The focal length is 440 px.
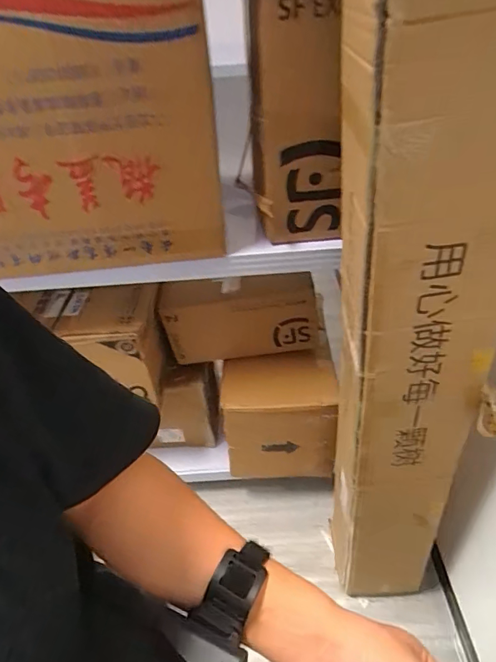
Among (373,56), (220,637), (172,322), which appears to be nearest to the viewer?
(220,637)

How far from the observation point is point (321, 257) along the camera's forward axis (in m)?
0.85

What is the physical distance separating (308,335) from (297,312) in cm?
8.1

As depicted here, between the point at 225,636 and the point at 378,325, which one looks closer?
the point at 225,636

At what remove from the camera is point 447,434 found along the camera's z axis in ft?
2.58

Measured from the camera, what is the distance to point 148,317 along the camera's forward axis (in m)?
1.00

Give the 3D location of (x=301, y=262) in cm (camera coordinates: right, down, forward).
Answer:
(10.4, -13.5, 86.1)

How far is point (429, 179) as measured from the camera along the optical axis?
467mm

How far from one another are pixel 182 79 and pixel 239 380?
0.76 meters

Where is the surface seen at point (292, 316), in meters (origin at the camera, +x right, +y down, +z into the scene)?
(0.115, -0.036, 1.124)

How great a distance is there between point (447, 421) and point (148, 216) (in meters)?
0.64

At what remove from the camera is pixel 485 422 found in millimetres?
731

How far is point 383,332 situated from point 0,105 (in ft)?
2.07

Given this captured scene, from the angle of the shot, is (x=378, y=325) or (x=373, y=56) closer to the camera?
(x=373, y=56)

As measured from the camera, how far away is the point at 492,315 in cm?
60.3

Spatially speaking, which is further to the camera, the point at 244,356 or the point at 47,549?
the point at 244,356

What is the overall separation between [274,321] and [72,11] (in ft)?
2.47

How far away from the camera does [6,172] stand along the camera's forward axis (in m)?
0.69

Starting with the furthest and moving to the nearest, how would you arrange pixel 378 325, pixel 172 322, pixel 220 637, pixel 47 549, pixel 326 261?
pixel 172 322 > pixel 326 261 > pixel 378 325 > pixel 220 637 > pixel 47 549

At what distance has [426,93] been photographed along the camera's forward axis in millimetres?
488

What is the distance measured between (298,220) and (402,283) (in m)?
0.32

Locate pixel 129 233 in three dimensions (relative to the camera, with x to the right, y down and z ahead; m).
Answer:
(-0.211, -0.173, 0.782)

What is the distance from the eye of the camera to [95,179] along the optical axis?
71.1 centimetres
